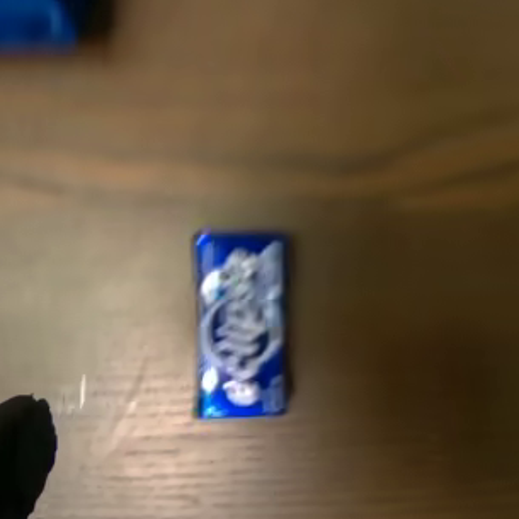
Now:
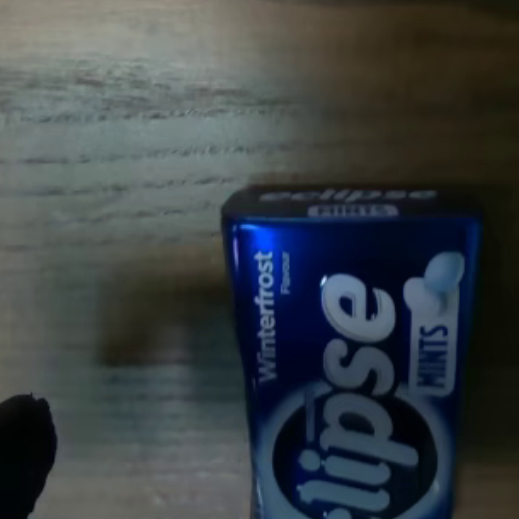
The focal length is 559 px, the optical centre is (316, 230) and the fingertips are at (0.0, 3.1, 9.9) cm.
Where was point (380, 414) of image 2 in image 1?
[249, 309]
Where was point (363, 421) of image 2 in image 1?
[242, 313]
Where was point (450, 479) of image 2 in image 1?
[283, 341]
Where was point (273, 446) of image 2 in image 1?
[207, 324]
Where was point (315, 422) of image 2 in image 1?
[223, 314]
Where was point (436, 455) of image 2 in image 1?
[274, 327]
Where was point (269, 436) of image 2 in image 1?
[206, 319]
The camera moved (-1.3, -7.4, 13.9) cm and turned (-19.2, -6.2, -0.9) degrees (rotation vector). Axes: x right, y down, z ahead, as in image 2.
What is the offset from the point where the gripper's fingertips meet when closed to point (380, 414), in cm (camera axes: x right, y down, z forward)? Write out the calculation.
Same point in image 1: (249, 309)
Lens distortion: small
Without the rotation = (249, 309) rotated by (19.2, 6.2, 0.9) degrees = (310, 119)
Shift in y = 119 - 414 = -295 px
Pixels from centre = 119 - 230 = -111 px
Depth = (focal length * move down - pixels from centre * move ahead) / shift = (559 * (-7.4) - (-111) * 13.9) / (-295) = (-4136.6 - (-1542.9)) / (-295) = -2593.7 / (-295) = 8.8 cm
Right of the camera = (x - centre x) * depth / focal length = (380 - 316) * 8.8 / 559 = 1.0 cm
Down from the camera = (y - centre y) * depth / focal length = (414 - 230) * 8.8 / 559 = 2.9 cm
From the fingertips = (right, down, depth) - fingertips = (1.0, 2.9, 8.8) - (0.0, 3.1, 9.9) = (1.0, -0.2, -1.1) cm
Is that point where the fingertips would close? yes
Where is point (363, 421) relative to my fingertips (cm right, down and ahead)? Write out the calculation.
Same point in image 1: (242, 313)
Lens distortion: small
Without the rotation = (242, 313) rotated by (19.2, 6.2, 0.9) degrees = (303, 123)
Shift in y = 123 - 421 = -298 px
Pixels from centre = 123 - 230 = -107 px
Depth = (focal length * move down - pixels from centre * move ahead) / shift = (559 * (-7.4) - (-107) * 13.9) / (-298) = (-4136.6 - (-1487.3)) / (-298) = -2649.3 / (-298) = 8.9 cm
Right of the camera = (x - centre x) * depth / focal length = (363 - 316) * 8.9 / 559 = 0.7 cm
Down from the camera = (y - centre y) * depth / focal length = (421 - 230) * 8.9 / 559 = 3.0 cm
From the fingertips = (right, down, depth) - fingertips = (0.7, 3.0, 8.9) - (0.0, 3.1, 9.9) = (0.7, -0.1, -1.0) cm
Is that point where the fingertips would close? yes
